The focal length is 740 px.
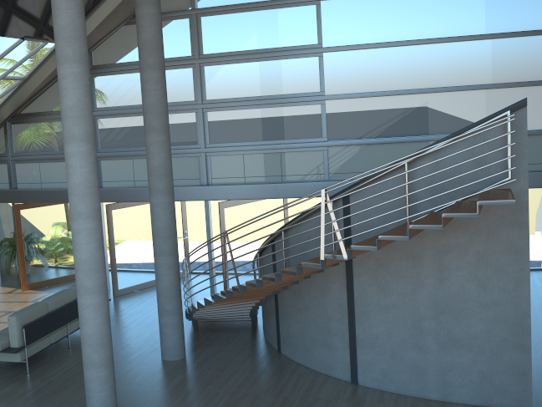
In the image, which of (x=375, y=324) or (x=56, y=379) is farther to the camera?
(x=56, y=379)

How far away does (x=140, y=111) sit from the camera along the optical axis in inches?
595

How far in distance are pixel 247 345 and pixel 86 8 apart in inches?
261

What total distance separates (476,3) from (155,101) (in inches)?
256

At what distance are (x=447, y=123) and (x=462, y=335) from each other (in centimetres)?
587

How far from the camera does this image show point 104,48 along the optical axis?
15.3 meters

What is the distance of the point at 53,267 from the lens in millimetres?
16885

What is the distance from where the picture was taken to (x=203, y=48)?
1461 centimetres

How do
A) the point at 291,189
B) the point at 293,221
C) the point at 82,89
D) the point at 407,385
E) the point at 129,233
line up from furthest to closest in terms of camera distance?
the point at 129,233
the point at 291,189
the point at 293,221
the point at 407,385
the point at 82,89

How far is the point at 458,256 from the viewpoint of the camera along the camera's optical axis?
354 inches

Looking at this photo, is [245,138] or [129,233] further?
[129,233]

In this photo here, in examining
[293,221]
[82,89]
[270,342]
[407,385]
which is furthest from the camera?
[270,342]

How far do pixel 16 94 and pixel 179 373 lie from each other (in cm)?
750

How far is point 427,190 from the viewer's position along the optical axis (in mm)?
9036

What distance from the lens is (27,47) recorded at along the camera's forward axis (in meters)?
13.2

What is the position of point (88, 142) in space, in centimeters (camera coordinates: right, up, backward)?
(-217, 72, -865)

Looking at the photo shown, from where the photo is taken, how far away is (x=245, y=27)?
47.1ft

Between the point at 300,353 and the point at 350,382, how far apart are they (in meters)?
1.02

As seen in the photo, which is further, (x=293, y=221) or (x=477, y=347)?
(x=293, y=221)

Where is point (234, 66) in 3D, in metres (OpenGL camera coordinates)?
(-0.72, 2.69, -14.51)

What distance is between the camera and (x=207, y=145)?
1484 centimetres

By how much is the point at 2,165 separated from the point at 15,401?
8274 millimetres

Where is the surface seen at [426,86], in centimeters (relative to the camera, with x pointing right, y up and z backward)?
(286, 217, -1395)
